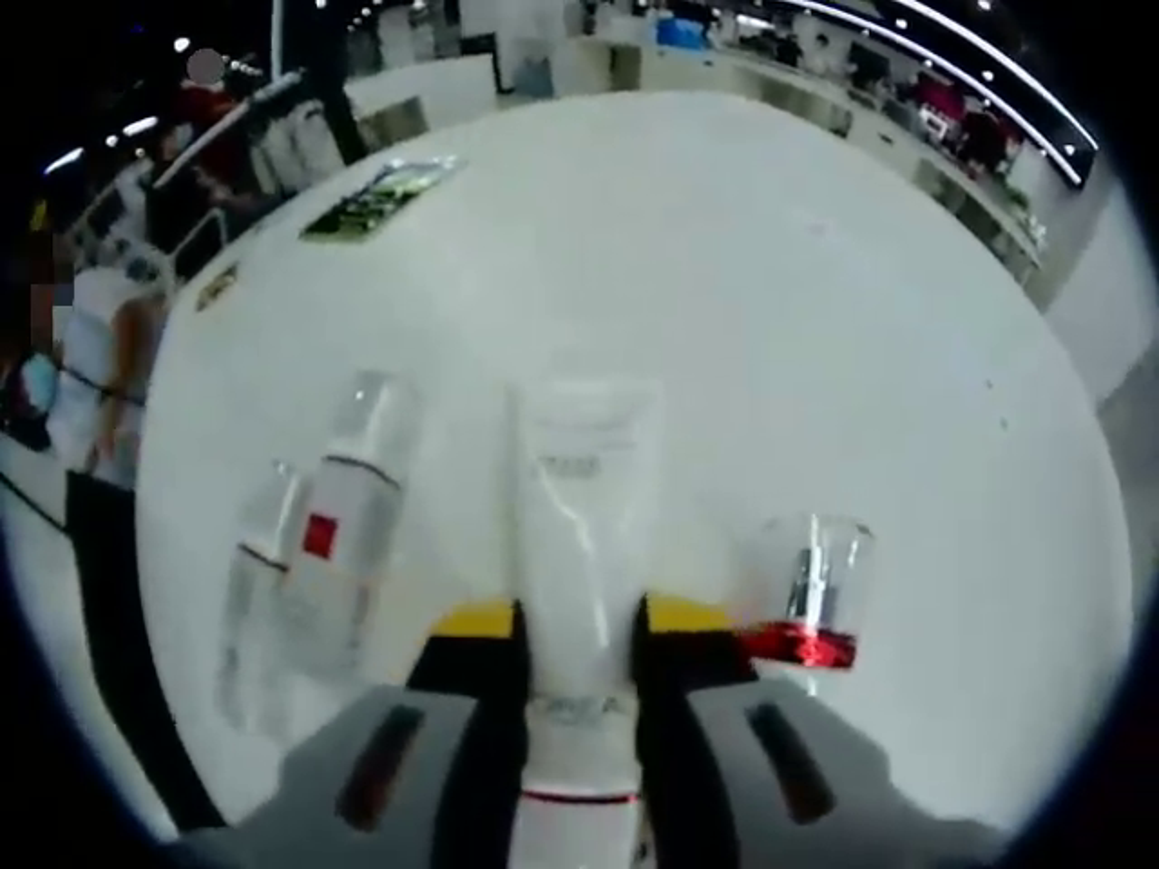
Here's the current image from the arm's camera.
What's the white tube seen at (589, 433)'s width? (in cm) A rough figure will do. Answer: Approximately 4 cm.
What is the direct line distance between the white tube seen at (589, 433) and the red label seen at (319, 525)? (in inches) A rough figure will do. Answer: approx 4 in
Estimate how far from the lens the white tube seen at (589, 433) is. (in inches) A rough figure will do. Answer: The camera is 6 in from the white tube seen at (589, 433).
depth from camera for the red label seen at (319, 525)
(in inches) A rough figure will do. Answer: 4 in, roughly.
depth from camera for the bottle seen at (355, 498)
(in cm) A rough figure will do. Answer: It's 11 cm away.
